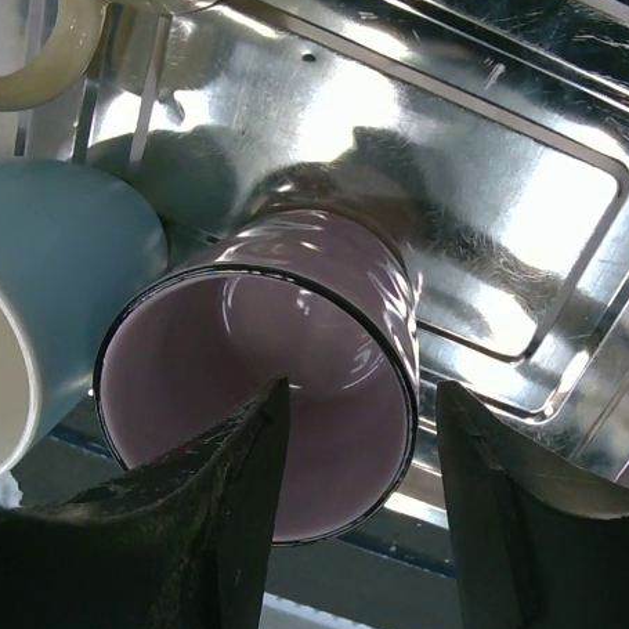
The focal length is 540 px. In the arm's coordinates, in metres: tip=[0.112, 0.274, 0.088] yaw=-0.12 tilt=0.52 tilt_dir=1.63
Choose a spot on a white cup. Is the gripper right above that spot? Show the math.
White cup: pixel (65, 57)
Spot straight below the gripper: (385, 301)
Error right in the picture ≈ -0.099 m
Error up in the picture ≈ 0.088 m
Picture right, in the arm's axes = (cos(yaw), sin(yaw)) = (cos(-0.12), sin(-0.12)) = (0.993, -0.120)
Picture up, in the arm's axes = (-sin(yaw), cos(yaw)) = (0.120, 0.993)
Move = error right · picture right + error up · picture up = -0.099 · (0.993, -0.120) + 0.088 · (0.120, 0.993) = (-0.088, 0.099) m
Goal = tip + move = (0.112, 0.274) + (-0.088, 0.099) = (0.024, 0.373) m
Length of the move = √((-0.088)² + 0.099²) = 0.132 m
Lined up (within 0.02 m)? 0.132 ≥ 0.02, so no
